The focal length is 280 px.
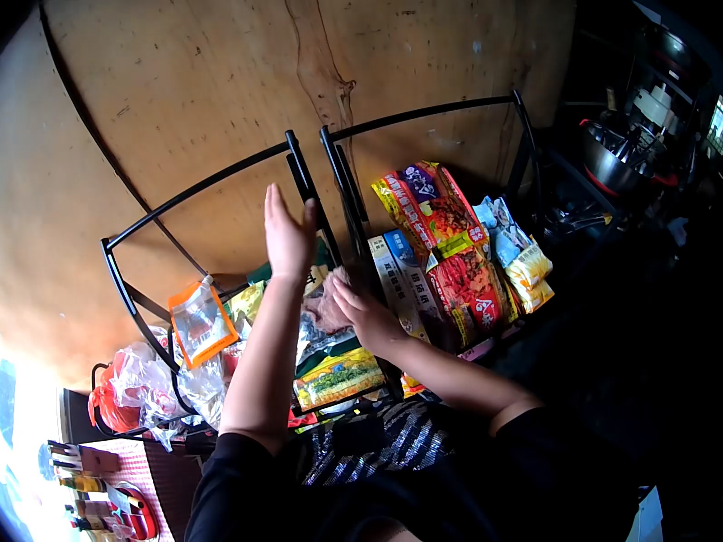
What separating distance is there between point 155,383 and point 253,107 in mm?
645

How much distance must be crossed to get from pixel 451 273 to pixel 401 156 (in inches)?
12.04

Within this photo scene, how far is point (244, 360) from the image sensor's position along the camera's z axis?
1.074ft

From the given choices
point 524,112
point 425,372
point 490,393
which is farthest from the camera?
point 524,112

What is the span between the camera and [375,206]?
735mm

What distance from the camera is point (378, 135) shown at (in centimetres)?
56.4

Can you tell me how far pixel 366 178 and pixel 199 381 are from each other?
593mm

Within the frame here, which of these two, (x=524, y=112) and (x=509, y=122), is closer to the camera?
(x=524, y=112)

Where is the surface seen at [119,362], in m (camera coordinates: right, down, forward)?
(-0.724, 0.265, 0.556)

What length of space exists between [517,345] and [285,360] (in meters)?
1.441

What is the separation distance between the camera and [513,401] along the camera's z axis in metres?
0.339

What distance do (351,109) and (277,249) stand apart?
32.4 cm

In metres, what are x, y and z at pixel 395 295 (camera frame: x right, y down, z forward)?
(0.071, 0.050, 0.578)

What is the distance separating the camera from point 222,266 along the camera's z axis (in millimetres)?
638

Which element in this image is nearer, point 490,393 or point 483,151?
point 490,393

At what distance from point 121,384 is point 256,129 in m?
0.695

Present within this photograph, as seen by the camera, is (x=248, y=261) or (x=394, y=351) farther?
(x=248, y=261)

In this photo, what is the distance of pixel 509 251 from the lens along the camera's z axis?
23.04 inches

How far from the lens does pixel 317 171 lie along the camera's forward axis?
21.97 inches

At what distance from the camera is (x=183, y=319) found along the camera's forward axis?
574 mm

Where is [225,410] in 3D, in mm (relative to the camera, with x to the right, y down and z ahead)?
(-182, 185, 304)

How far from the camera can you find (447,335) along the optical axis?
56.4cm

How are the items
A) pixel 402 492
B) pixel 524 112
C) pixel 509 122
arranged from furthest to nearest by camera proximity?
pixel 509 122, pixel 524 112, pixel 402 492
